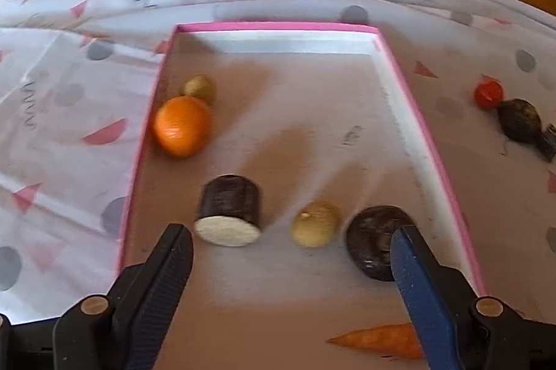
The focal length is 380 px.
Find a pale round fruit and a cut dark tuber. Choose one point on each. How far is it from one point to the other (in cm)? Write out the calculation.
Pale round fruit: pixel (315, 225), depth ≈ 20.3 cm
Cut dark tuber: pixel (230, 211), depth ≈ 18.9 cm
Difference across the image ≈ 4.6 cm
Depth difference = 20.3 - 18.9 = 1.4 cm
Distance = √(difference across the image² + depth difference²) = √(4.6² + 1.4²) = 4.8 cm
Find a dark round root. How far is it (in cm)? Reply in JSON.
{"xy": [375, 241], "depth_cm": 19.5}
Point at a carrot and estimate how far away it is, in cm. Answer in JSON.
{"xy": [380, 340], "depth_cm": 16.7}
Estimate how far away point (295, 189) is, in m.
0.243
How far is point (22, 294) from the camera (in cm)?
17.2
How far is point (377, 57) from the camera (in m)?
0.332
